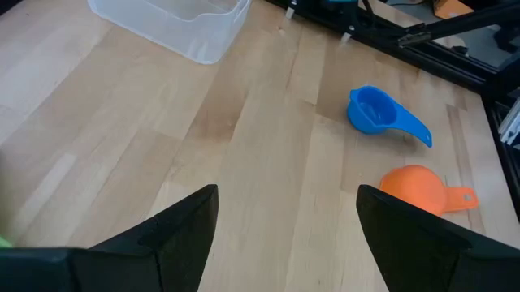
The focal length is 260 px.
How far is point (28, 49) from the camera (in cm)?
28.0
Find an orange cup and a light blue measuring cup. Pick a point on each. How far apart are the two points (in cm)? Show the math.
Orange cup: at (410, 182), depth ~ 29.8 cm
Light blue measuring cup: at (376, 113), depth ~ 36.5 cm
Offset in the image plane ~ 8.8 cm
Depth offset = 36.5 - 29.8 = 6.7 cm
Total distance = sqrt(offset in the image plane**2 + depth offset**2) = sqrt(8.8**2 + 6.7**2) = 11.1 cm
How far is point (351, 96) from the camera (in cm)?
35.1
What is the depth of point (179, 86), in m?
0.316
